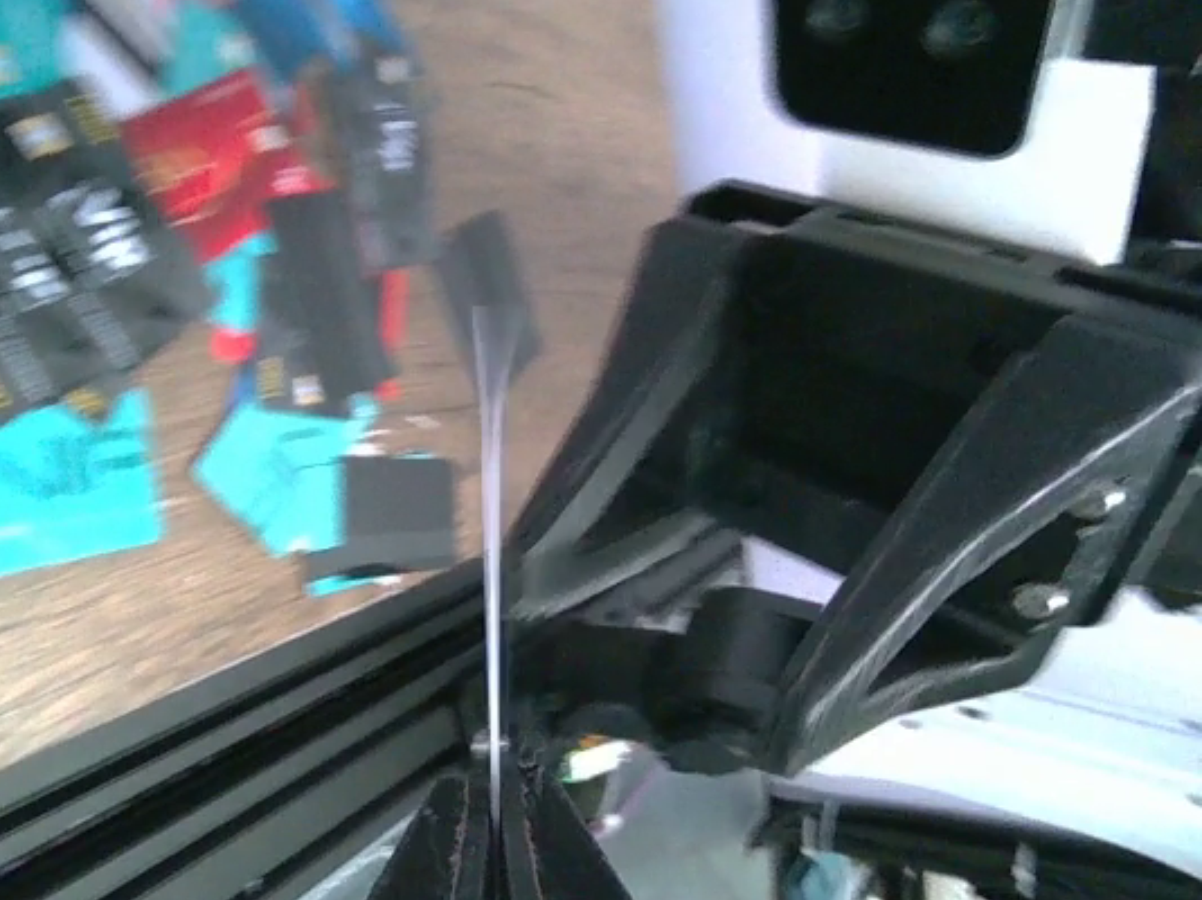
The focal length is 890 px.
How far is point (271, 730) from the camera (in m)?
0.36
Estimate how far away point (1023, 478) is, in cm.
11.9
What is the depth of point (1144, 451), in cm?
12.6
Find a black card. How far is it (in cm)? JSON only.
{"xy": [399, 500], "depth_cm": 41.4}
